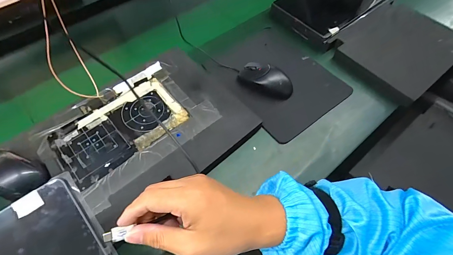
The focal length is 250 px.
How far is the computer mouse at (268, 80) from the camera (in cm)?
51.6
